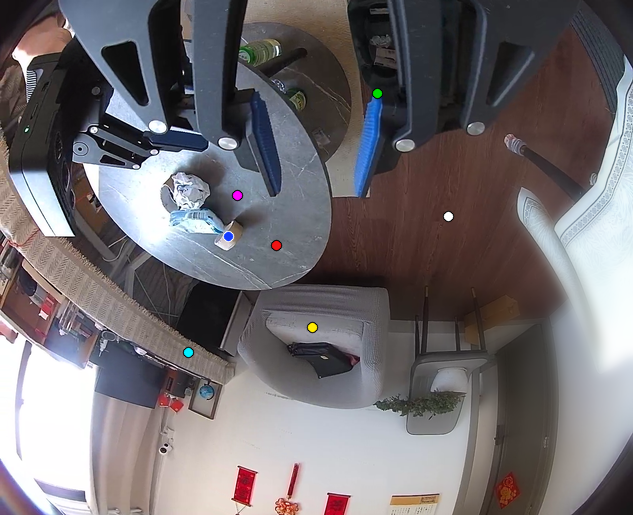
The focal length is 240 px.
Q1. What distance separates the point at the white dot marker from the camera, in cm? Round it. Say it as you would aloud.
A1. eighty-seven centimetres

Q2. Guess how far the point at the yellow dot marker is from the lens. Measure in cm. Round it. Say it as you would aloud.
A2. one hundred eight centimetres

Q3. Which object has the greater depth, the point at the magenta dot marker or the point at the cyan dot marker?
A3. the point at the cyan dot marker

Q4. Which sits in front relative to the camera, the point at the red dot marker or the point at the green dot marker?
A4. the point at the green dot marker

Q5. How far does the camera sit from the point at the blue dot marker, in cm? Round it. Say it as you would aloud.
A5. thirty-one centimetres

